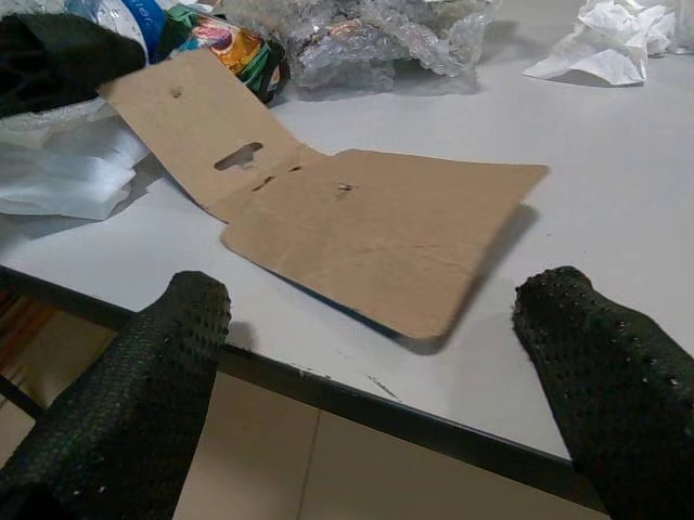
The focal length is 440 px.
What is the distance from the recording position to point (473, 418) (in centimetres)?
8.7

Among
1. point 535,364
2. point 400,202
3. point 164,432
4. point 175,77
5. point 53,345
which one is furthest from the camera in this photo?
point 53,345

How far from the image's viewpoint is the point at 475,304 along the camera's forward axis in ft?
0.346

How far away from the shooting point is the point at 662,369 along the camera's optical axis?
6.1 centimetres

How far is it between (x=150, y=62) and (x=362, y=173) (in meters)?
0.120

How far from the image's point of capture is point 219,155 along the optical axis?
6.40 inches

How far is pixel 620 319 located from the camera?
0.234 ft

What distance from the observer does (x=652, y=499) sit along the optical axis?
6.0cm

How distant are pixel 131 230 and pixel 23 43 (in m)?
0.060

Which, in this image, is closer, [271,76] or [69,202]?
[69,202]

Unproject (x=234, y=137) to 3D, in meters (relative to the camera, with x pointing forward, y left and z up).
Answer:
(0.170, 0.042, 0.044)

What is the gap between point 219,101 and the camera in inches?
6.85

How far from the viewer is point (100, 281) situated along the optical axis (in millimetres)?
126

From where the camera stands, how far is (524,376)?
91mm

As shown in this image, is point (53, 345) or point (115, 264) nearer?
point (115, 264)

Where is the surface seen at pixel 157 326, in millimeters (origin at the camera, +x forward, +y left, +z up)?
(71, 30, -12)

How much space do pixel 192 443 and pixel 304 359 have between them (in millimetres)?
32

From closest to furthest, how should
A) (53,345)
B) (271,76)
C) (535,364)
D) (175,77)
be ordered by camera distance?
(535,364), (175,77), (271,76), (53,345)

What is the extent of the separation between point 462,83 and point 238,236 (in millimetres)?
121

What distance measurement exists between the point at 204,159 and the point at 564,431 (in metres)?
0.137

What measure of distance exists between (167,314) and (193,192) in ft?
0.275

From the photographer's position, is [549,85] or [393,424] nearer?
[393,424]

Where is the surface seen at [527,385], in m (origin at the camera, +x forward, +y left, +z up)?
(0.089, -0.037, -0.027)
